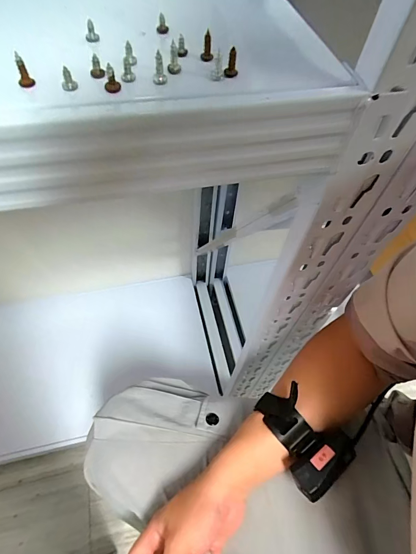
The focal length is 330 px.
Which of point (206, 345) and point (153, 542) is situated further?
point (206, 345)

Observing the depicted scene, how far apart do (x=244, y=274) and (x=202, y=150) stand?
909 mm

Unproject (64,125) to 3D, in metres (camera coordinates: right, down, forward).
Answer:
(-0.063, -0.067, 0.147)

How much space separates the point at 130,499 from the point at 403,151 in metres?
0.440

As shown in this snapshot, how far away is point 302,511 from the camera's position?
0.358 metres

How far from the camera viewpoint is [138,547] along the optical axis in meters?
0.349

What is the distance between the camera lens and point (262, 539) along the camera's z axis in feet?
1.181

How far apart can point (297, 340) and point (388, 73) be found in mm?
400

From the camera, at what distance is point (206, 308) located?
1.066 metres

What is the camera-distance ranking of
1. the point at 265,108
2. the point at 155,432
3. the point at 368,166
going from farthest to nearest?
the point at 155,432 → the point at 368,166 → the point at 265,108

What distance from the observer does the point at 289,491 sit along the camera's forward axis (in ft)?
1.205

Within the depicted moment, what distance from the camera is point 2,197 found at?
0.173 meters

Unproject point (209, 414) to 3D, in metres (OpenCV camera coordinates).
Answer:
(0.002, 0.175, 0.423)

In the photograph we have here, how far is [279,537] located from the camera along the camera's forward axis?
14.04 inches

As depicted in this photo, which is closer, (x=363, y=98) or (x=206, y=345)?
(x=363, y=98)

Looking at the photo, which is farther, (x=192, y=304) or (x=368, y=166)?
(x=192, y=304)

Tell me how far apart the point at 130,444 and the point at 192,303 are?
0.648 meters

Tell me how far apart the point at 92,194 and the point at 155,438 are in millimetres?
335

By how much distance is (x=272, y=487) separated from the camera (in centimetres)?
37.4

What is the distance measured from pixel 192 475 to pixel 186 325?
2.182ft

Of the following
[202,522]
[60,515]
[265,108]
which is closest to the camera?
[265,108]

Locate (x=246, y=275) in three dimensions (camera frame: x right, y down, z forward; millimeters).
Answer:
(123, -5, 1075)

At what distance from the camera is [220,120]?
0.529 ft
